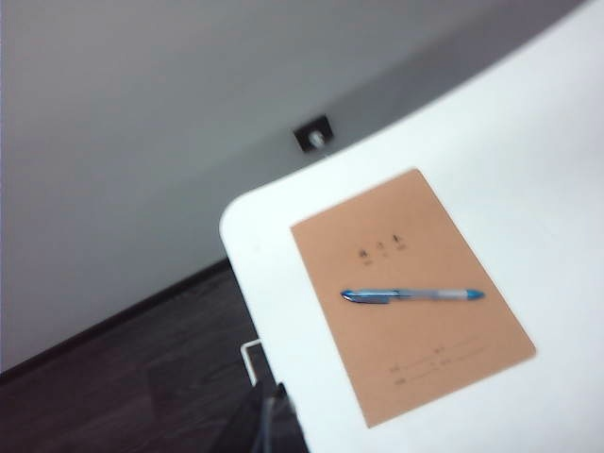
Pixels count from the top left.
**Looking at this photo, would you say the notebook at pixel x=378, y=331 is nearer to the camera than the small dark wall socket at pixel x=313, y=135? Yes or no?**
yes

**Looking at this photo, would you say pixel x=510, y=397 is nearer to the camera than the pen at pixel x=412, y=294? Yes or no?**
yes

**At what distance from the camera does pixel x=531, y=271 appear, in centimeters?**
44.5 centimeters

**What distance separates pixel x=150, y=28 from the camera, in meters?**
0.688 meters

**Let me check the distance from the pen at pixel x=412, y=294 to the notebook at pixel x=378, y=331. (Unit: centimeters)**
5.4 centimeters

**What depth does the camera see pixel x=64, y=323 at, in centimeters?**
124.1 centimeters

